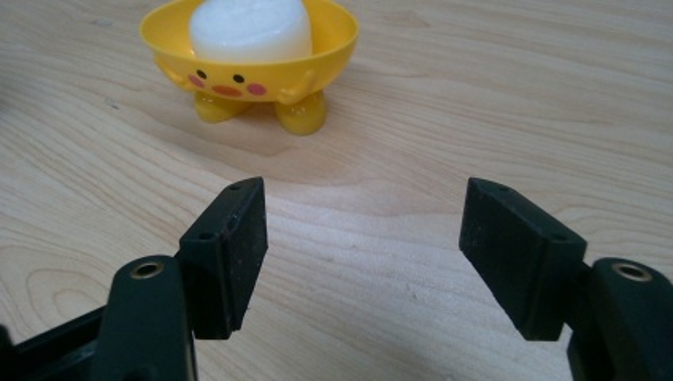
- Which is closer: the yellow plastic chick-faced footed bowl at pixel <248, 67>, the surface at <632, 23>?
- the yellow plastic chick-faced footed bowl at pixel <248, 67>
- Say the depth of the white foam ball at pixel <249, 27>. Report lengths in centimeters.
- 17.2 cm
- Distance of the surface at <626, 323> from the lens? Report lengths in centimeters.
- 5.4 cm
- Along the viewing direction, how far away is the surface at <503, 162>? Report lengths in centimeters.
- 19.2 cm
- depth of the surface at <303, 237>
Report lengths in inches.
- 6.9 in
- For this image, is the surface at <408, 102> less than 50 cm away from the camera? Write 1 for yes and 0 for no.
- 1
